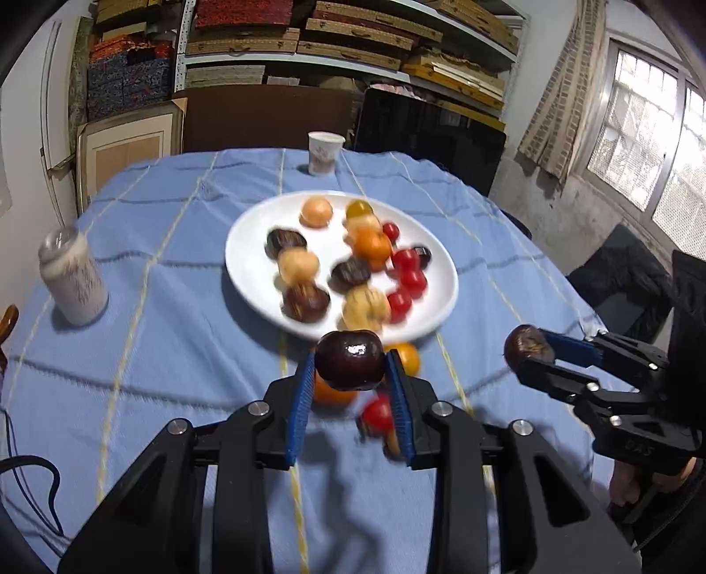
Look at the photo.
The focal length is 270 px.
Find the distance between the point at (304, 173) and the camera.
0.518 meters
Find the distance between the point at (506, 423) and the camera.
0.203 meters
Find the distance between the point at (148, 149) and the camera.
0.882 meters
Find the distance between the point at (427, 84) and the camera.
1.134 meters
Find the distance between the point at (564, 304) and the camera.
0.355 meters
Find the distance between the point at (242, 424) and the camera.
0.068 meters
